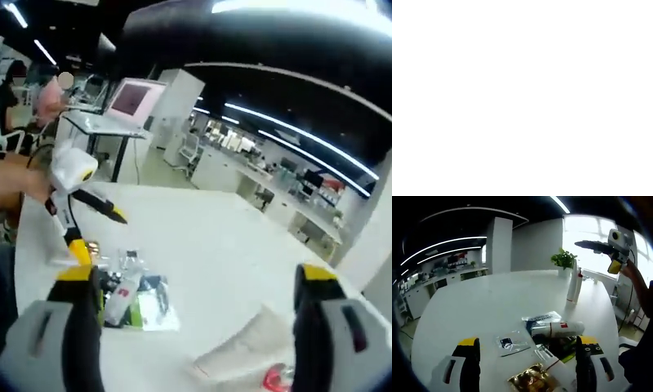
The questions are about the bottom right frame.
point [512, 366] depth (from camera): 11.7 cm
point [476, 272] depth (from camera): 232.7 cm
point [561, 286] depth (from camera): 56.3 cm
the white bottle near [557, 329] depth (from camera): 16.4 cm
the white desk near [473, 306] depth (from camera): 28.9 cm
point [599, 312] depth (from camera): 26.5 cm
